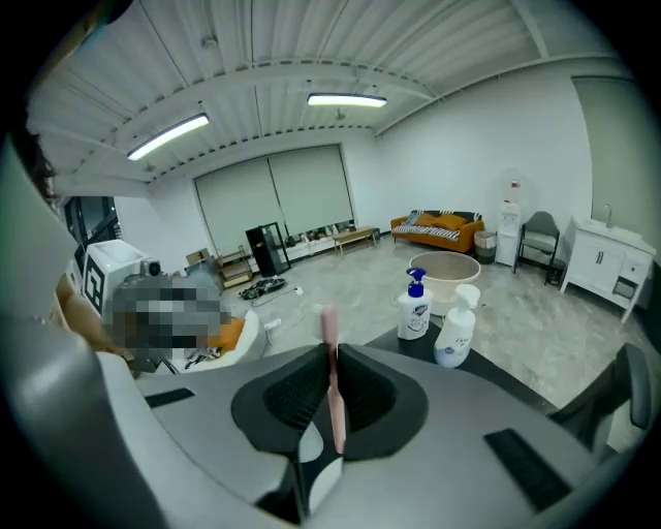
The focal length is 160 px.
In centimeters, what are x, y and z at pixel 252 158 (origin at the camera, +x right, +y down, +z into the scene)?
(-184.9, -250.1, 286.4)

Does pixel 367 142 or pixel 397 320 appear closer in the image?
pixel 397 320

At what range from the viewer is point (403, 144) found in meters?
2.833

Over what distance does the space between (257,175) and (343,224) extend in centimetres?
244.5

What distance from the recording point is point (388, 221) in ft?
13.874

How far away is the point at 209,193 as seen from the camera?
9.242 feet

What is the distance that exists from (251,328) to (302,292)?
1019 millimetres

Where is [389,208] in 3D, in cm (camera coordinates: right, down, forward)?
(157.5, -172.1, 411.6)

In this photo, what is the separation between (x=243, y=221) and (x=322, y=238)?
1.951 m

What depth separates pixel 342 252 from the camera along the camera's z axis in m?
3.489

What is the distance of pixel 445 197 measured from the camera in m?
2.515

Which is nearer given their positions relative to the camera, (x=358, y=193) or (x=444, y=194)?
(x=444, y=194)

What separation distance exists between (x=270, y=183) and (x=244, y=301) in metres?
2.668

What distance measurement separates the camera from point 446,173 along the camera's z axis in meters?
2.272

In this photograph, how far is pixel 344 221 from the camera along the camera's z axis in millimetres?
4050

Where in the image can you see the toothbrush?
(333, 381)

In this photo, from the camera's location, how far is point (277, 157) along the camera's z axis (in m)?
3.080

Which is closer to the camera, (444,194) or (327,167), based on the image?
(444,194)
